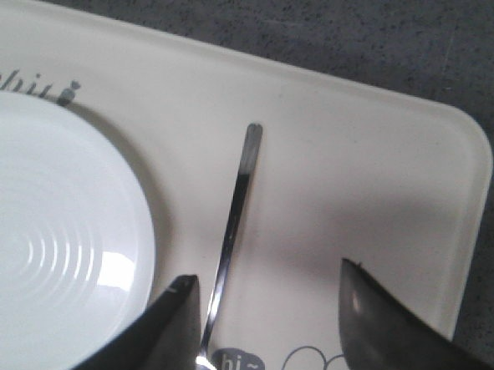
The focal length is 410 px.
The separation between the fingertips and the white plate seen at column 77, row 235 measures 166 millimeters.
